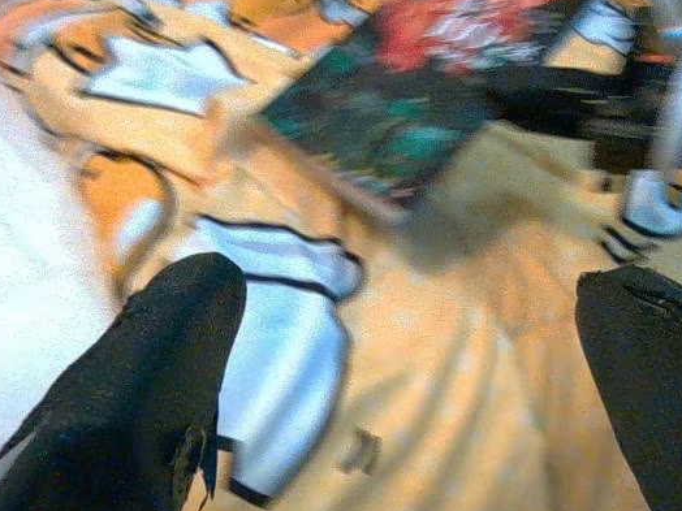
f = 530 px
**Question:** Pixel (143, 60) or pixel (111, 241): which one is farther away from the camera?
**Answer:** pixel (143, 60)

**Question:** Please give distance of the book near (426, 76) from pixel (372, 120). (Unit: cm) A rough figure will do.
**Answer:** 5 cm

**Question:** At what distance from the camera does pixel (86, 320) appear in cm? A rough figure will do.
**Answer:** 33 cm

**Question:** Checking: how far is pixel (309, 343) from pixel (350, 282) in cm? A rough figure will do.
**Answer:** 5 cm

